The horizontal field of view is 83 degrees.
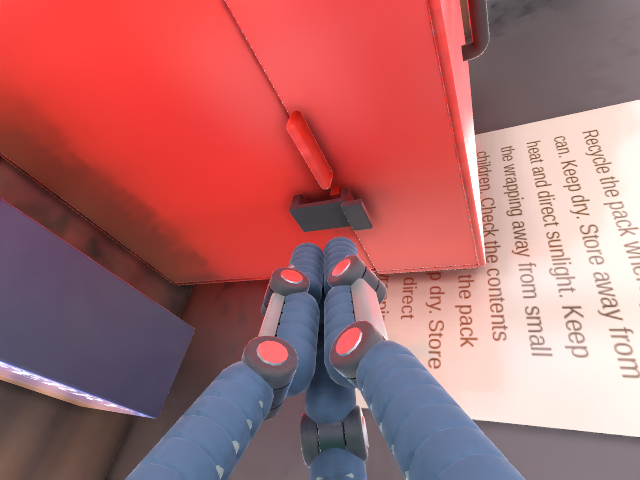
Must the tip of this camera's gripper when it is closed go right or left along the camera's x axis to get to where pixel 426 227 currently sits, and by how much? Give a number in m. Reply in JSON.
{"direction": "right", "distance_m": 0.058}

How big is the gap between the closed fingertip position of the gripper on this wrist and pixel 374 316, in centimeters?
6.1

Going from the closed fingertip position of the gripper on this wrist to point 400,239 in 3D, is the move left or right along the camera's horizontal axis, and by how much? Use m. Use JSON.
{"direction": "right", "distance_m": 0.046}

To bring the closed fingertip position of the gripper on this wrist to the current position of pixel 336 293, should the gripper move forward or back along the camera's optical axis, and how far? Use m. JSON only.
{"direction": "back", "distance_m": 0.043}

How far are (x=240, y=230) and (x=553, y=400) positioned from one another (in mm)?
204

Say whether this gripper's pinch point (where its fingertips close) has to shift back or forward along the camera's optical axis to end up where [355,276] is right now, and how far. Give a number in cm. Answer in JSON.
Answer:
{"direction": "back", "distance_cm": 4.0}

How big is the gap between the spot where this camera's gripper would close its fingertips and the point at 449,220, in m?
0.08

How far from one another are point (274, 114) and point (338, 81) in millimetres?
35

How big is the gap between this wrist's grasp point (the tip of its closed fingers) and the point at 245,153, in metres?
0.07

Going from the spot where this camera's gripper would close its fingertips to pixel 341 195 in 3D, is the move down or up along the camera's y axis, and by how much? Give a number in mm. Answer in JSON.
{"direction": "up", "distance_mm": 38}

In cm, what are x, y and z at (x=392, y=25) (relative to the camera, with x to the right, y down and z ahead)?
(2.5, -7.4, 12.4)

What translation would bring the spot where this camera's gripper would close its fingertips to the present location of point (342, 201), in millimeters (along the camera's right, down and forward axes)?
(9, -34, 18)

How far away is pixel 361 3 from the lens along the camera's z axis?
0.12m

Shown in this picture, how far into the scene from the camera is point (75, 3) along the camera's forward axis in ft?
0.46

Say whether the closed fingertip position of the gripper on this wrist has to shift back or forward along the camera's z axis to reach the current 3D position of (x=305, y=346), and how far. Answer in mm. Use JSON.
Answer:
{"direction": "back", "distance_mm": 62}

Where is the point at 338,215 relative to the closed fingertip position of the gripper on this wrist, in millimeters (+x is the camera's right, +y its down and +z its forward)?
(7, -28, 27)

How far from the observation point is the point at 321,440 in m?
0.10

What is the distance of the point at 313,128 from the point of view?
16.5 centimetres

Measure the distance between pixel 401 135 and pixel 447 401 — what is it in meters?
0.12

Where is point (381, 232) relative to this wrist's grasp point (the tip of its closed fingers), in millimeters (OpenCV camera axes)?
(34, -19, 50)
